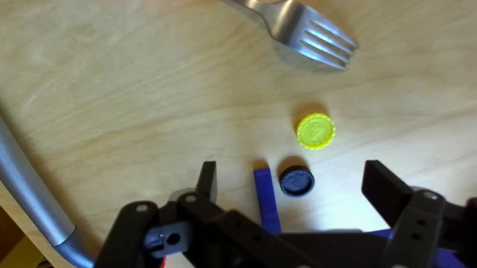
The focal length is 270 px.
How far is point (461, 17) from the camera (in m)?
0.197
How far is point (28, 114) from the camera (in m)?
0.213
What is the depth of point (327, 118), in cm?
22.1
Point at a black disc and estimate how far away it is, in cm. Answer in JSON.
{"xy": [297, 181], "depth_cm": 24.6}
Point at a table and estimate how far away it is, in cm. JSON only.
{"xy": [148, 93], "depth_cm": 21.1}
